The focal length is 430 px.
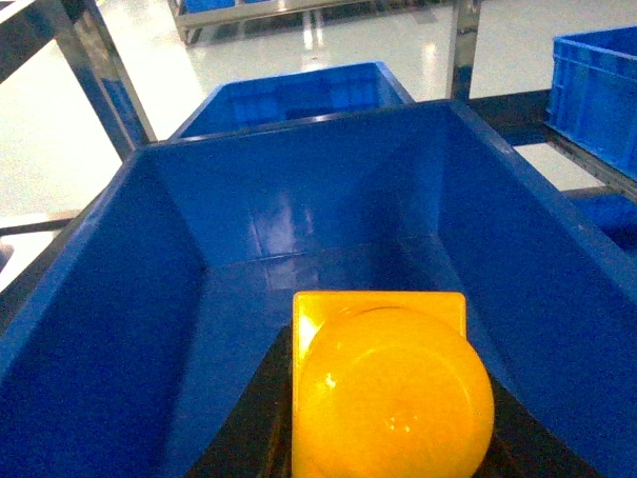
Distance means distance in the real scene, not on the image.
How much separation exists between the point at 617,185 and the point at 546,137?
9.18 inches

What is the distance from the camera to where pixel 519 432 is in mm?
62

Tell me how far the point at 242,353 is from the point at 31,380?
0.693 feet

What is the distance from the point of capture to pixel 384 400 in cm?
6.2

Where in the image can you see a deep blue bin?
(115,292)

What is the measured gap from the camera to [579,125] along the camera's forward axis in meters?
0.749

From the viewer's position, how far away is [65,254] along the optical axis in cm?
31.4

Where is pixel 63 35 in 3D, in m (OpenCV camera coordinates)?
(-0.425, -0.341, 0.722)

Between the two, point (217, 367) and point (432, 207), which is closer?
point (217, 367)

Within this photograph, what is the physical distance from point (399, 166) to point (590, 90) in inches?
17.95

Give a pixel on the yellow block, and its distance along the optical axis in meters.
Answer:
[387, 397], 0.062 meters

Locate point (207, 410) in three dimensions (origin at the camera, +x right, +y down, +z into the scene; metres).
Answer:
(-0.100, 0.156, 0.384)

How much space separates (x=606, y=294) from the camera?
22.0 centimetres

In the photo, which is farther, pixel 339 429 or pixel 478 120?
pixel 478 120

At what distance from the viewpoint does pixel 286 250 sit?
1.764 ft

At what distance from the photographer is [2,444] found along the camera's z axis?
0.215 meters

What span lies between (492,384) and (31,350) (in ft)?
0.871

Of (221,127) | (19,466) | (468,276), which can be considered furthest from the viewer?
(221,127)

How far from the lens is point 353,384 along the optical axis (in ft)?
0.207
